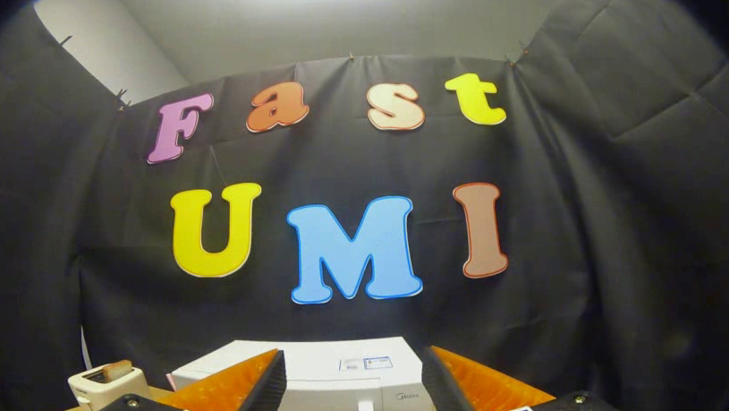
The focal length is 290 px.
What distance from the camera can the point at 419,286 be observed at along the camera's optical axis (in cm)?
72.5

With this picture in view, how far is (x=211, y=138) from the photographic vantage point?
93.6 centimetres

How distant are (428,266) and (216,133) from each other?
0.88m

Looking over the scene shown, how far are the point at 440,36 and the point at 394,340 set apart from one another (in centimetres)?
222.5

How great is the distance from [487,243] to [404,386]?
1.797 feet

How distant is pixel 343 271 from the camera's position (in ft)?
2.45

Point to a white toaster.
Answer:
(105, 386)

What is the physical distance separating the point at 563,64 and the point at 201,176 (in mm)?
1353

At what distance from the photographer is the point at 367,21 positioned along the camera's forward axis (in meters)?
1.73

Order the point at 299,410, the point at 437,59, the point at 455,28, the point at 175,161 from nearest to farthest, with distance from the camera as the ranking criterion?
the point at 299,410 → the point at 175,161 → the point at 437,59 → the point at 455,28

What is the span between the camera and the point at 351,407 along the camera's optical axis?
0.963 feet

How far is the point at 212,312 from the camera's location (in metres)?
0.71

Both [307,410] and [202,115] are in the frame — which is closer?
[307,410]

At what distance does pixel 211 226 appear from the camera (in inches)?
31.75

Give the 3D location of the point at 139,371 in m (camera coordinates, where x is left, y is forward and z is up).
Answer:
(0.558, 0.442, -0.446)

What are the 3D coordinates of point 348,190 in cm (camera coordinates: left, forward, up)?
(4.5, 82.8, 5.0)

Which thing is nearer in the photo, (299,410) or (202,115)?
(299,410)

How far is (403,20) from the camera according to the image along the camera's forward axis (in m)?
1.70
